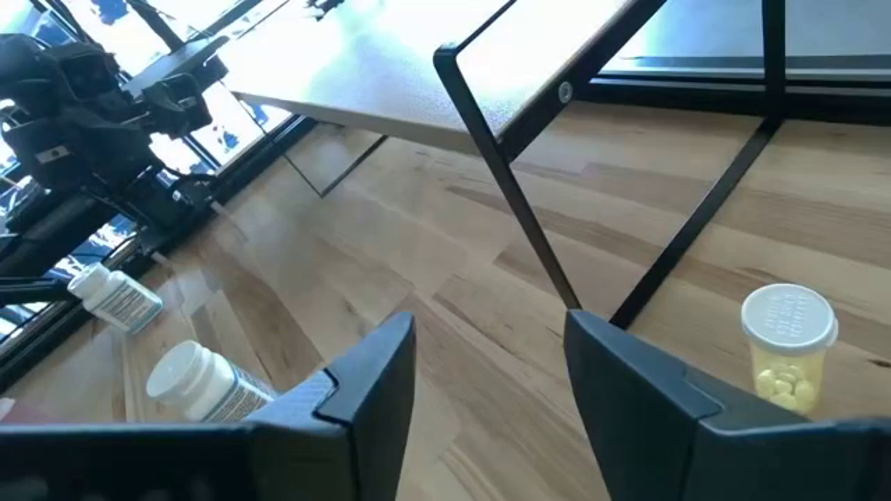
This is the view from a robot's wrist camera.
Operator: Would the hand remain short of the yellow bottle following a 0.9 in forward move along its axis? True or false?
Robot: True
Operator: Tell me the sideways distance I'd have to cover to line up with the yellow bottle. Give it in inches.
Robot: Right 4.2 in
